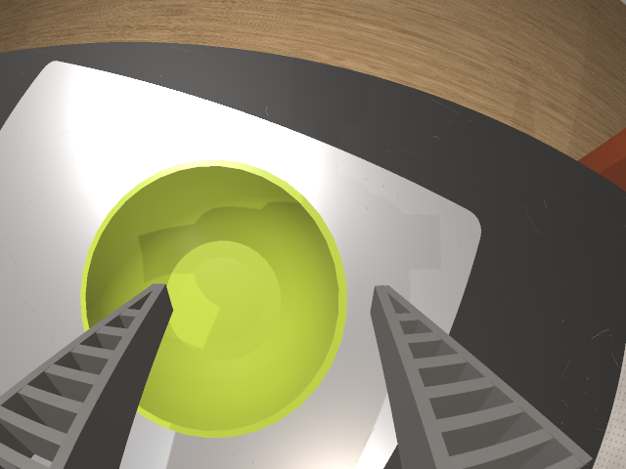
Compute the depth of pixel (88, 14) in camera coordinates. A rough figure will do. About 130cm.
Which of pixel (206, 294) and pixel (562, 175) is the camera farther from? Pixel (562, 175).
Find which of pixel (271, 184) and pixel (140, 179) lies farther from the camera. Pixel (140, 179).
Roughly how far is pixel (562, 175) from the bowl near (224, 293) in the actual scene? A rough figure will do. About 24cm.
quick q: the bowl near (224, 293) farther from cam than pixel (60, 97)? Return a boolean. False
Looking at this photo, what's the depth of pixel (251, 273)? A rough figure will do. About 15cm.
How far does pixel (251, 273) sit from pixel (60, 97)? A rough figure will do. About 22cm.
